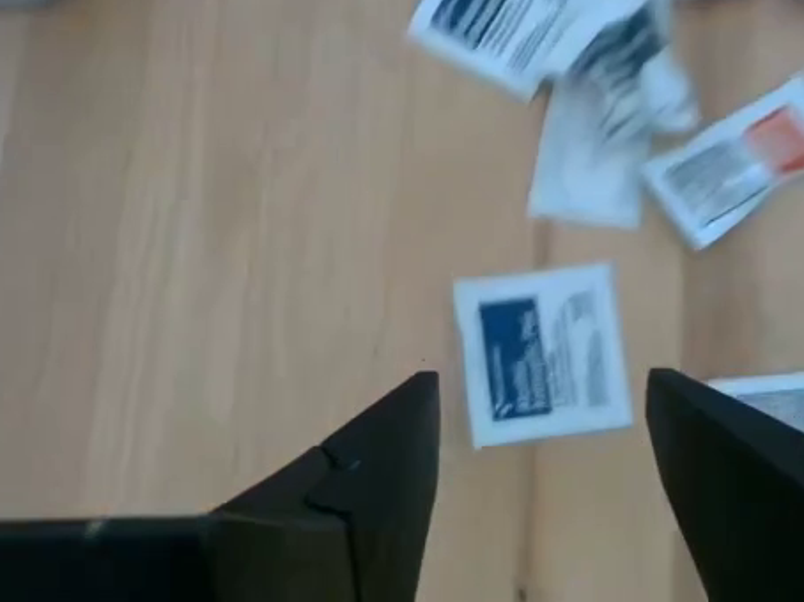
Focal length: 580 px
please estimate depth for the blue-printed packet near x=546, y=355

17.7 cm.

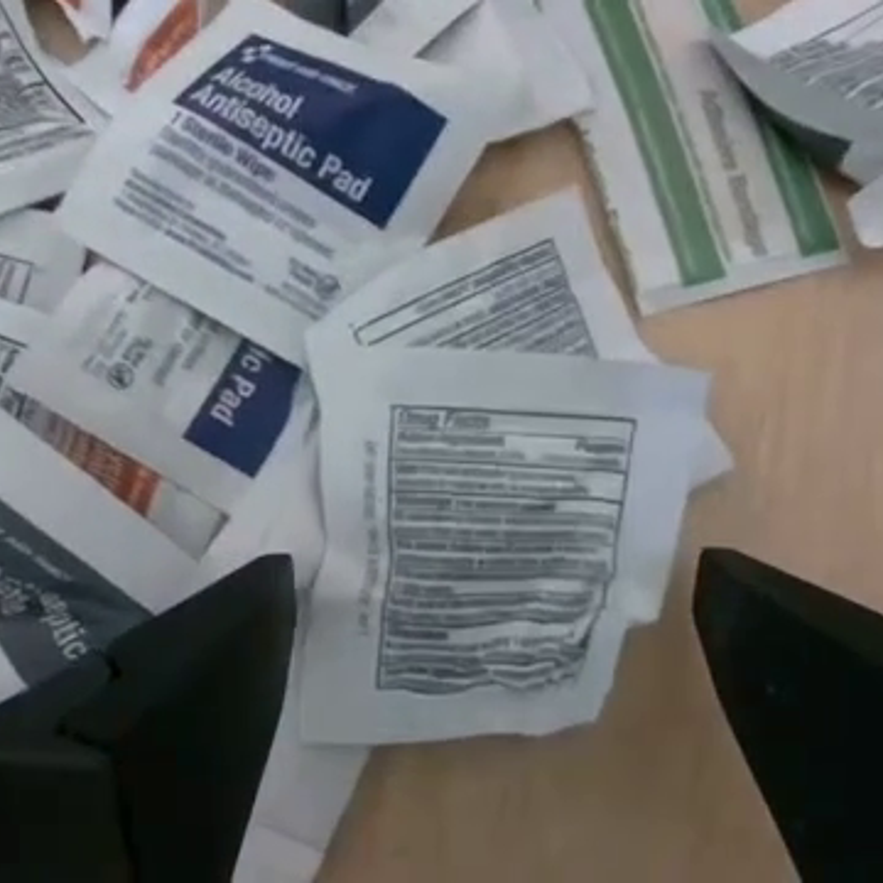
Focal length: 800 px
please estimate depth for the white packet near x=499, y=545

11.4 cm.

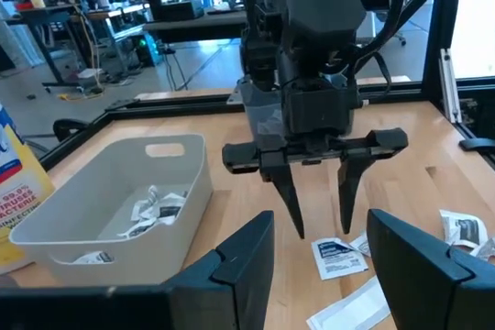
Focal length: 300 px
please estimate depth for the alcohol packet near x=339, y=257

31.1 cm.

